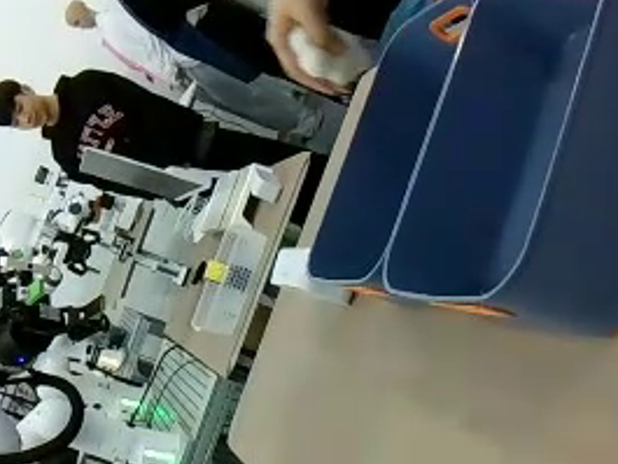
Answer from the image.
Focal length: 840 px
Along the camera's viewing axis, pixel [267, 367] is 112.9 cm out.
Seen from the camera, pixel [553, 201] lies at a depth of 46.0 cm.
The depth gap between pixel [546, 45] and the farther pixel [343, 232] is 15.3 cm.
From the viewpoint of this photo, pixel [239, 285] is 194.1 cm away.
From pixel [239, 285] to pixel [343, 232] it is 112.7 cm.
Pixel [267, 367] and pixel [563, 232] are 72.0 cm apart.
Measured from the camera, pixel [563, 232] is 46.3 cm away.
